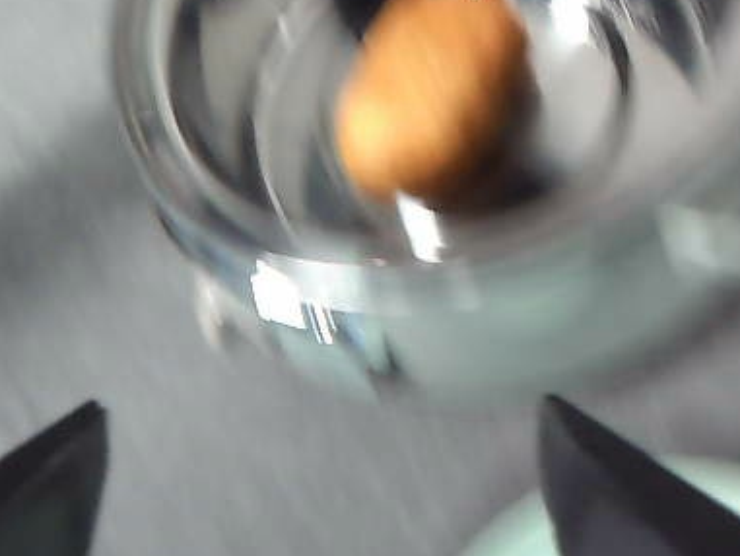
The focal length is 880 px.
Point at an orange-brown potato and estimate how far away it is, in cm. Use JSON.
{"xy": [439, 78], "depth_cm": 31.8}
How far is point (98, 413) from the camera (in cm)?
12.6
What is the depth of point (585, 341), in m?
0.289
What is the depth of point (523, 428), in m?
0.358
